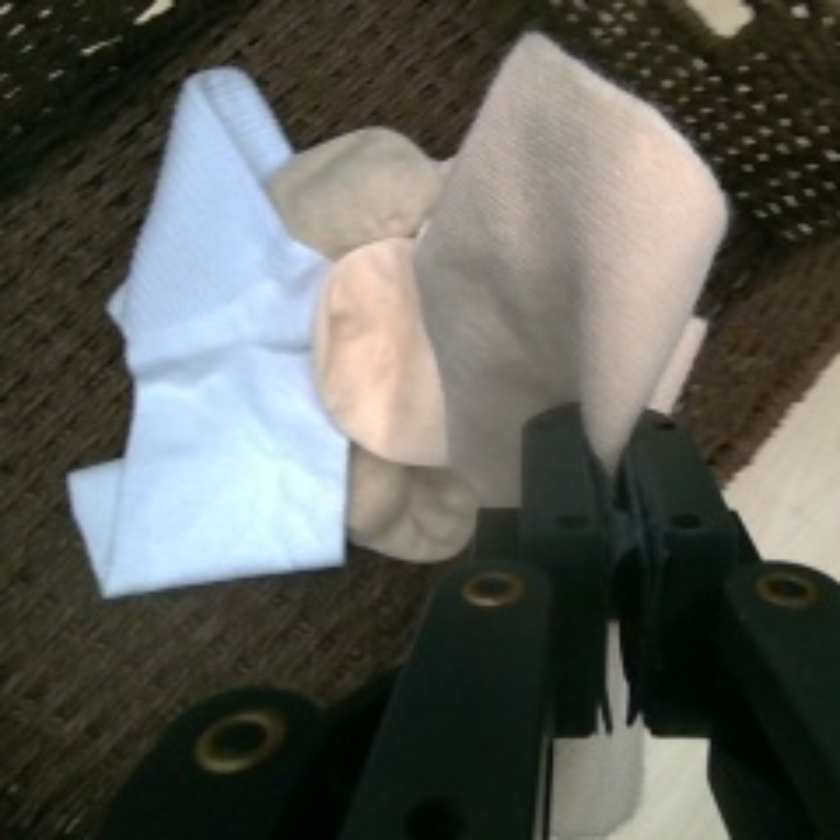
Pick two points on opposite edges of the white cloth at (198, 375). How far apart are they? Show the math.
Physical span ≈ 15.9 cm
Edges: (171, 139), (222, 580)
Span in pixels = √((222 − 171)² + (580 − 139)²) = 444 px
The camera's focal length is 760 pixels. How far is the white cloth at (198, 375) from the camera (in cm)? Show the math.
Depth = focal length × physical span ÷ span in pixels = 760 × 15.9 ÷ 444 = 27.2 cm
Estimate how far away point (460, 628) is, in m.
0.065
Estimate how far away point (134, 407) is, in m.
0.281
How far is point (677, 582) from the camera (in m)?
0.079
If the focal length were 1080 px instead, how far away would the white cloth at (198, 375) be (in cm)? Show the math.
Depth = focal length × physical span ÷ span in pixels = 1080 × 15.9 ÷ 444 = 38.7 cm
